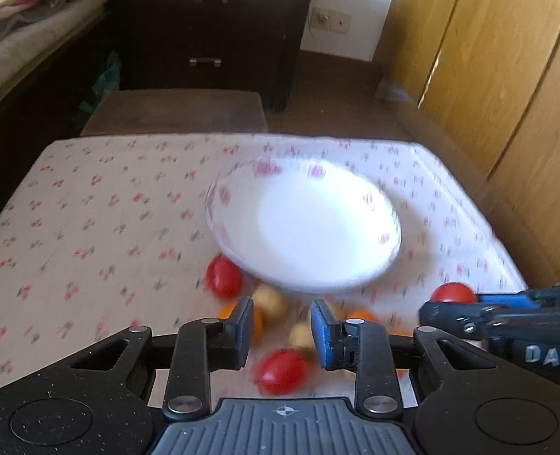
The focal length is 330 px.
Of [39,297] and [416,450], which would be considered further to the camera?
[39,297]

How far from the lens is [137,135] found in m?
0.413

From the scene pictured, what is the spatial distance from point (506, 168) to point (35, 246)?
3.121ft

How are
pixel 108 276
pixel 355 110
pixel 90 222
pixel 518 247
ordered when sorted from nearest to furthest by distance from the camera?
pixel 108 276
pixel 90 222
pixel 518 247
pixel 355 110

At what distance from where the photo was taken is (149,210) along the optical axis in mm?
318

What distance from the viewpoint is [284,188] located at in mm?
359

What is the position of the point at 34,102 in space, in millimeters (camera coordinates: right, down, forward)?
(-386, -198, 389)

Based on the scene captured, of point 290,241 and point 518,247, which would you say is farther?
point 518,247

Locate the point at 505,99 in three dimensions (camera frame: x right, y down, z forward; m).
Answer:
(0.590, -0.338, 0.678)

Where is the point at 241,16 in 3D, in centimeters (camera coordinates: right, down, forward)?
(-10.9, -59.2, 79.1)

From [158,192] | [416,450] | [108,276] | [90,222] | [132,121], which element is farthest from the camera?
[132,121]

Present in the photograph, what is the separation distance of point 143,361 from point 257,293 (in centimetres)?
16.7

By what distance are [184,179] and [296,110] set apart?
813 millimetres

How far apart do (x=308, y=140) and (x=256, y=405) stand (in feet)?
1.389

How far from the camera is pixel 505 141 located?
0.701m

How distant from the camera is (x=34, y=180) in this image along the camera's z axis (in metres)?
0.315

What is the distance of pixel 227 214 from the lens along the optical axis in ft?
1.012

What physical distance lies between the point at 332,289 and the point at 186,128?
31.8 cm

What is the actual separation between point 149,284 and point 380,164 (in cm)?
34.2

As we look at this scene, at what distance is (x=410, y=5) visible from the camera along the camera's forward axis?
992 millimetres

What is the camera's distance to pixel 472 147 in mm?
825

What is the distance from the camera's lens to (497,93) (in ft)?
2.302

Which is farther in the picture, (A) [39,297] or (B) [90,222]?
(B) [90,222]
